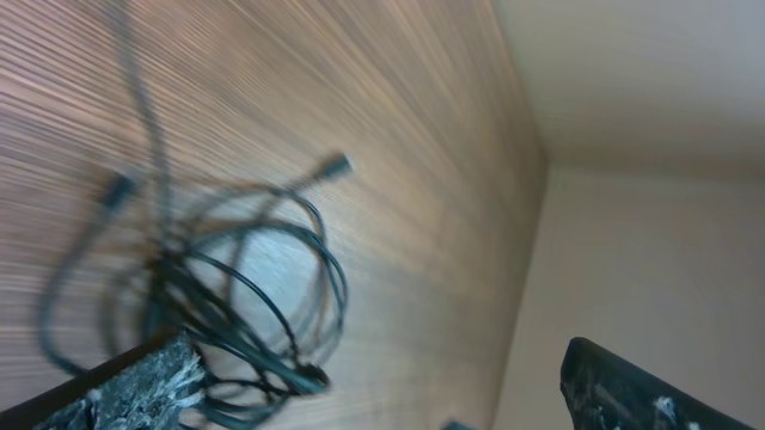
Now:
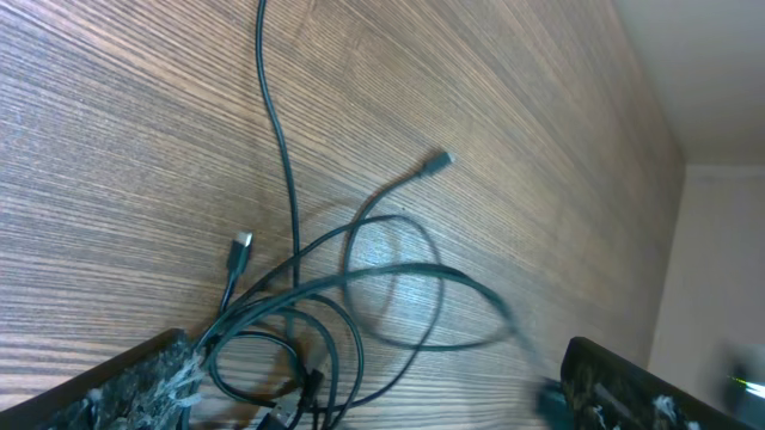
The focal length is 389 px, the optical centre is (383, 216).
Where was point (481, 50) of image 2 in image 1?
[375, 59]
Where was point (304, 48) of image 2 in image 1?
[173, 45]
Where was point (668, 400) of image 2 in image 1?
on the gripper
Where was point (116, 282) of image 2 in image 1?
out of view
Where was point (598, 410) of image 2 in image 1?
on the gripper
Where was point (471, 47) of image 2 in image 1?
[366, 54]
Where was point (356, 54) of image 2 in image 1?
[238, 55]
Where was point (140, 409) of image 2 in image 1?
on the gripper
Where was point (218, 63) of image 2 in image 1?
[48, 57]
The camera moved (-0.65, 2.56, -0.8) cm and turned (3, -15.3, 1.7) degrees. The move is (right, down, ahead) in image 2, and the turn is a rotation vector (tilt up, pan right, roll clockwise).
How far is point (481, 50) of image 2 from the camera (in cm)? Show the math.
Same point in image 1: (375, 59)
Lens distortion: small
Corrected for the turn = (375, 59) rotated by (-3, 15.3, -1.7) degrees = (475, 77)
Parallax in y = 77 − 50 = 27 px
Pixels from centre = 77 − 216 = -139 px
Depth = (focal length × move down − pixels from centre × move ahead) / parallax = (389 × 2.56 − (-139) × (-0.8)) / 27 = (995.84 − 111.2) / 27 = 884.64 / 27 = 32.8 cm
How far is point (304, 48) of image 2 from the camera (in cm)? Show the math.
Same point in image 1: (173, 45)
Lens distortion: small
Corrected for the turn = (173, 45) rotated by (-3, 15.3, -1.7) degrees = (291, 88)
Parallax in y = 88 − 48 = 40 px
Pixels from centre = 88 − 216 = -128 px
Depth = (focal length × move down − pixels from centre × move ahead) / parallax = (389 × 2.56 − (-128) × (-0.8)) / 40 = (995.84 − 102.4) / 40 = 893.44 / 40 = 22.3 cm
